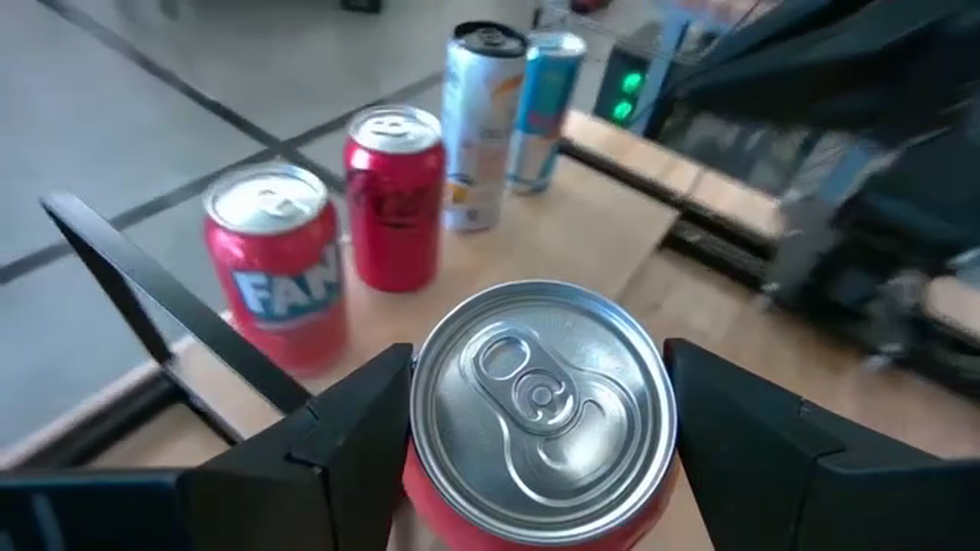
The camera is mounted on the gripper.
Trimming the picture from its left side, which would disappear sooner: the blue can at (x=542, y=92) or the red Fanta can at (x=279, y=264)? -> The red Fanta can.
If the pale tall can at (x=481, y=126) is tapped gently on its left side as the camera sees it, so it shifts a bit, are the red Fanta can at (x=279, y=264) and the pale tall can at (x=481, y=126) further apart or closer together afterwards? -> Further apart.
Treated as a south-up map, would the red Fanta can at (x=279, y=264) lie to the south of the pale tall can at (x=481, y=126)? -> No.
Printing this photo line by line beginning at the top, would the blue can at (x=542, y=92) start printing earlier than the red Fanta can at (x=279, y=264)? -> Yes.
